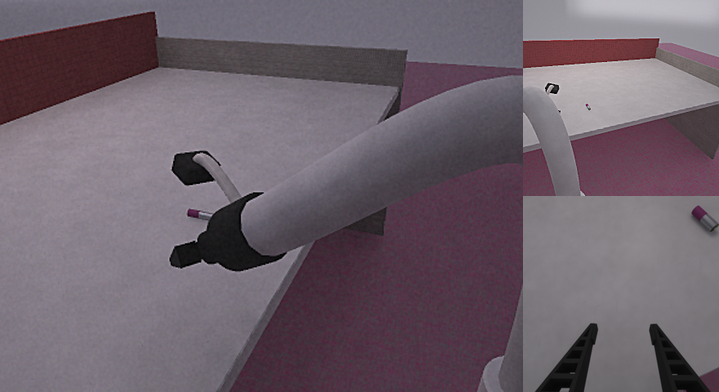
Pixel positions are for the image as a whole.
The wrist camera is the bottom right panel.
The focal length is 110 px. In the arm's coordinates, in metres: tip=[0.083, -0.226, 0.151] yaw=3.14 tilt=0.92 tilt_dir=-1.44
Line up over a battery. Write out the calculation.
Battery: pixel (704, 218)
Where the gripper would land if lowered straight down: (631, 325)
Gap right in the picture ≈ 0.127 m
Gap up in the picture ≈ 0.174 m
Picture right, in the arm's axes = (cos(yaw), sin(yaw)) = (cos(3.14), sin(3.14)) = (-1.000, 0.002)
Picture up, in the arm's axes = (-sin(yaw), cos(yaw)) = (-0.002, -1.000)
Move = gap right × picture right + gap up × picture up = 0.127 × (-1.000, 0.002) + 0.174 × (-0.002, -1.000) = (-0.127, -0.174) m
New position = tip + move = (0.083, -0.226) + (-0.127, -0.174) = (-0.044, -0.400) m
Length of the move = √((-0.127)² + (-0.174)²) = 0.215 m
Lined up already (within 0.02 m)? 0.215 ≥ 0.02, so no
